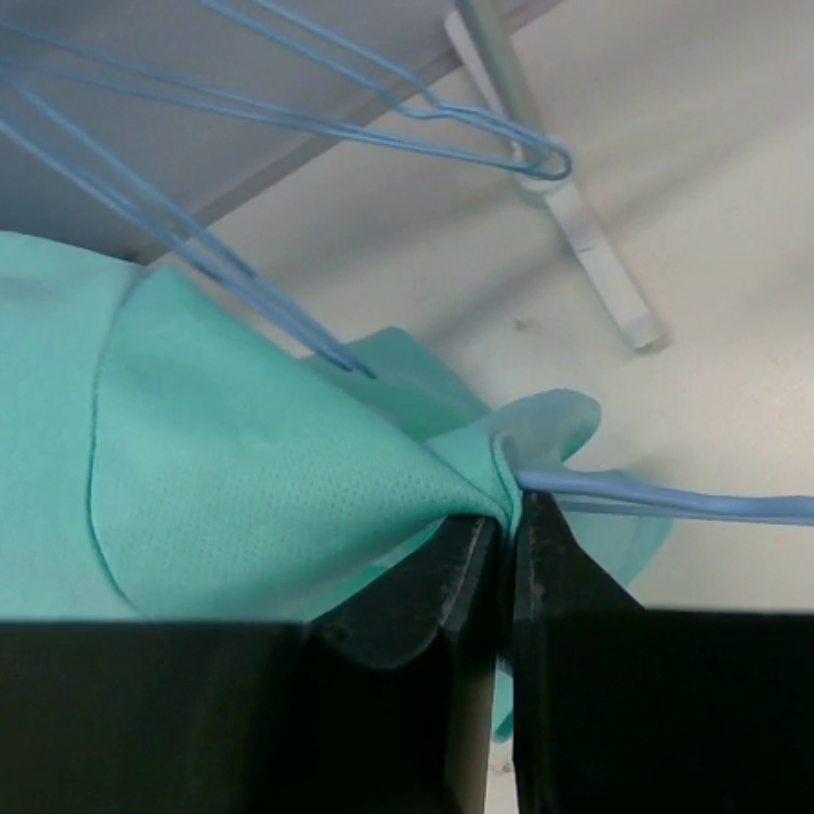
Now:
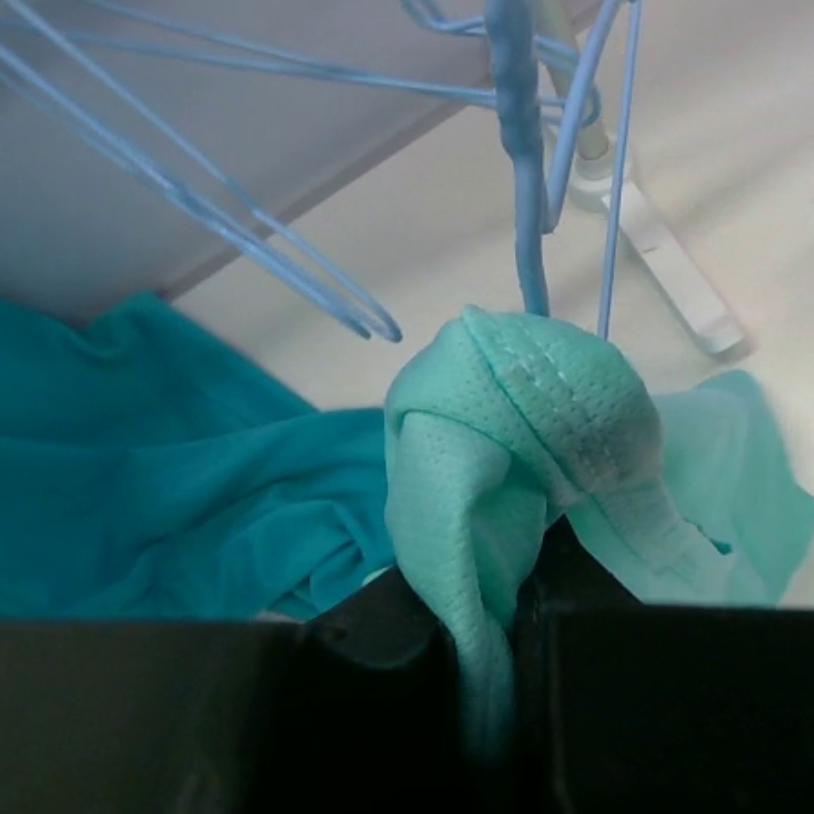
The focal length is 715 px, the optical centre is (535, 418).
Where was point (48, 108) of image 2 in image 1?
[25, 101]
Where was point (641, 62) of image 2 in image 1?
[587, 60]
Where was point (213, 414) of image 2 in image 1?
hidden
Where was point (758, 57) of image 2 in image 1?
[692, 64]
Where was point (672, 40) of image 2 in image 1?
[616, 40]
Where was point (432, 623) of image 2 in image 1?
on the gripper
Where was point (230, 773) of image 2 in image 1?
on the gripper
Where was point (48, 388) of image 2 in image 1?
hidden
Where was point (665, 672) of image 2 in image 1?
on the gripper
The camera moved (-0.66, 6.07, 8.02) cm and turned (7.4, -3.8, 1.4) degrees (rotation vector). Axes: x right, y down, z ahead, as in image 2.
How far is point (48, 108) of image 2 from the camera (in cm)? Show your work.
Same point in image 1: (25, 101)
Lens distortion: too large to triangulate
Depth ≈ 49.5 cm
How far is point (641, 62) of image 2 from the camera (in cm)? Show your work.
Same point in image 1: (587, 60)
Lens distortion: small
With the camera's turn undone = (587, 60) rotated by (-7.4, 3.8, -1.4) degrees = (624, 166)
Parallax in y = 166 - 62 = 104 px
Pixels from centre = 166 - 418 = -252 px
Depth = (focal length * move down - pixels from centre * move ahead) / parallax = (715 * 6.07 - (-252) * 8.02) / 104 = (4340.05 - (-2021.04)) / 104 = 6361.09 / 104 = 61.2 cm
